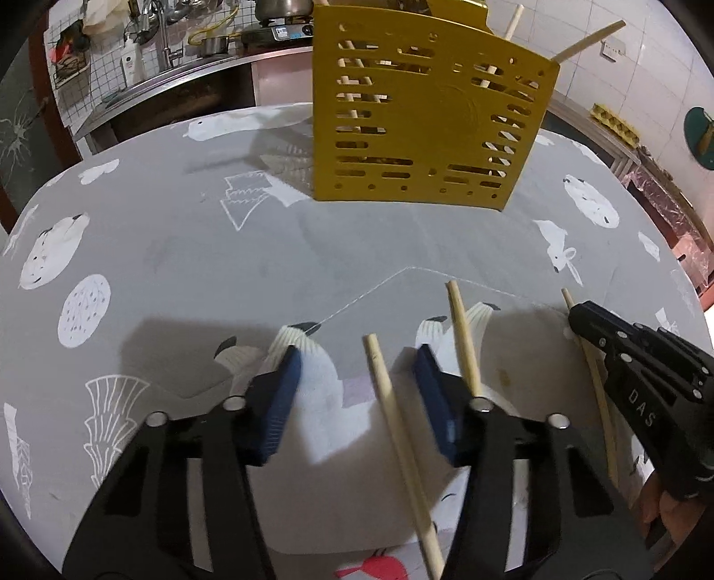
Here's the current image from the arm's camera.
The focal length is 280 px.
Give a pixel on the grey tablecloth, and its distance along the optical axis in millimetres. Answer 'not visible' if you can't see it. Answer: (187, 249), 150mm
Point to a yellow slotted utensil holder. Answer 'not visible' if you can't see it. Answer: (424, 129)
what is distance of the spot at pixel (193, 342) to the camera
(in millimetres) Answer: About 119mm.
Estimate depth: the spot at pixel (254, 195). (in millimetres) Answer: About 179mm.
